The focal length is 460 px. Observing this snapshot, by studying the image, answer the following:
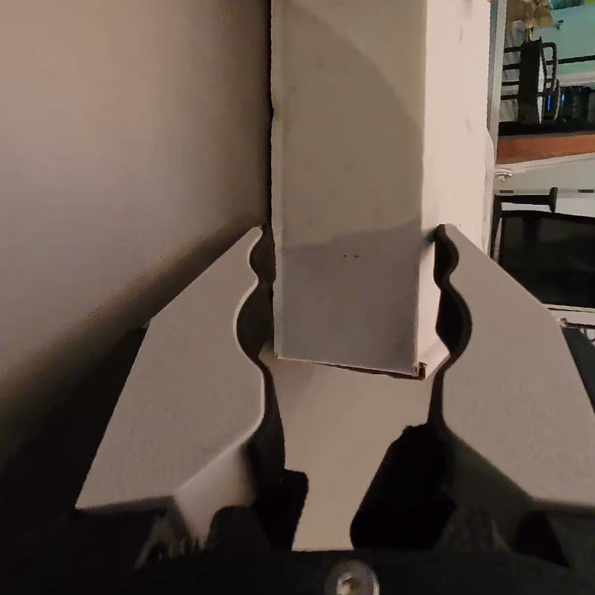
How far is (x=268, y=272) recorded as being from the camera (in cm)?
12.6

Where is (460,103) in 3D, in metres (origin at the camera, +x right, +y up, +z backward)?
(0.061, 0.073, -0.159)

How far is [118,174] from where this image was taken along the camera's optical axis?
110 mm

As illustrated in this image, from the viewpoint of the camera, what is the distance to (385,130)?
0.426 feet

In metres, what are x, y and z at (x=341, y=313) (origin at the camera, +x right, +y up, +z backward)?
(0.015, -0.004, -0.143)

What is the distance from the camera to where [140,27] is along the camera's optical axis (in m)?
0.11

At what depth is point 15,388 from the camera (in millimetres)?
97

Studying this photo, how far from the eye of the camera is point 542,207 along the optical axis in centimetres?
339.0

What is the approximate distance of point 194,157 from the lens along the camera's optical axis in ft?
0.42

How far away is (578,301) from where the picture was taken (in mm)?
2001

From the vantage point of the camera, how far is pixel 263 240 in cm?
12.3

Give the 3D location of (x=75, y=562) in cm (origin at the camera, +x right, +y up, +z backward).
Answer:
(-2.6, -3.1, -6.1)
